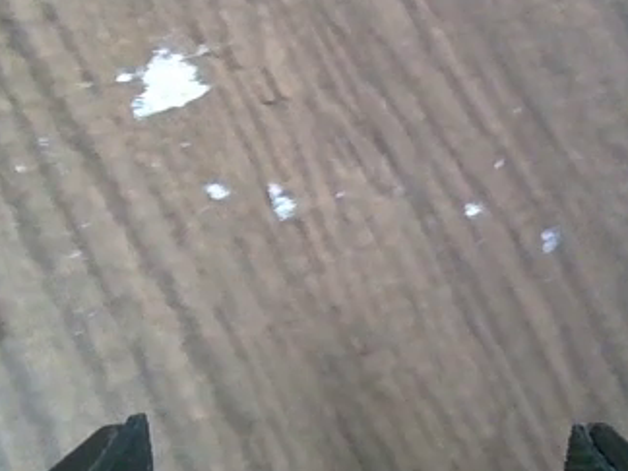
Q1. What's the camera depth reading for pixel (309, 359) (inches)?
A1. 7.3 inches.

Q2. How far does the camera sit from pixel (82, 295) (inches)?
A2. 7.1 inches.

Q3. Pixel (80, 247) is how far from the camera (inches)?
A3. 7.3 inches.

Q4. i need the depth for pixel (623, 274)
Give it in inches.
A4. 8.2 inches.

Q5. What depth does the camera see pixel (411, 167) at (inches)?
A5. 8.1 inches.

